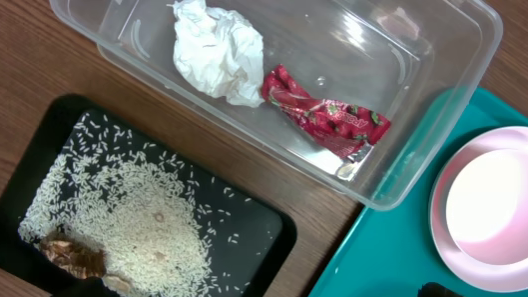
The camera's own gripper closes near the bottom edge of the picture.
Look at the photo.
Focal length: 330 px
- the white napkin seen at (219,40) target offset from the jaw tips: Left by 4.2 centimetres, up by 5.7 centimetres, forward by 26.2 centimetres
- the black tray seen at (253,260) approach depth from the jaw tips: 21.8 centimetres
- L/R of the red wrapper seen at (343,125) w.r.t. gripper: Right
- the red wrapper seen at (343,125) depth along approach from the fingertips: 22.8 centimetres
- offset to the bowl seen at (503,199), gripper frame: Right by 27.2 centimetres, down by 10.7 centimetres, forward by 24.8 centimetres
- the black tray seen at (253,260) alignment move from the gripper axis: Left by 1.1 centimetres, down by 16.9 centimetres
